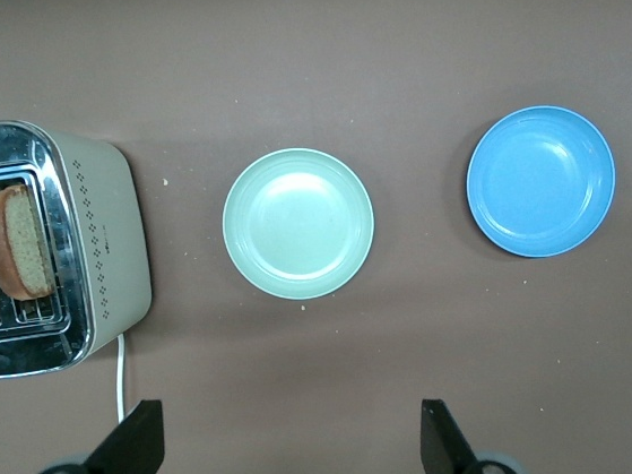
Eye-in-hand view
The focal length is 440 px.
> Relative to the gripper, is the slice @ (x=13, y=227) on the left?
yes
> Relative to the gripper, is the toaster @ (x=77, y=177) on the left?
yes
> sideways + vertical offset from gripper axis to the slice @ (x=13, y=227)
Move 26.4 centimetres to the left and 5.6 centimetres up.
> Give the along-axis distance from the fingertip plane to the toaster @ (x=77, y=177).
I'd say 28.3 centimetres.
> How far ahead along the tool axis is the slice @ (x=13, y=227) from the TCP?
It's 22.7 centimetres.
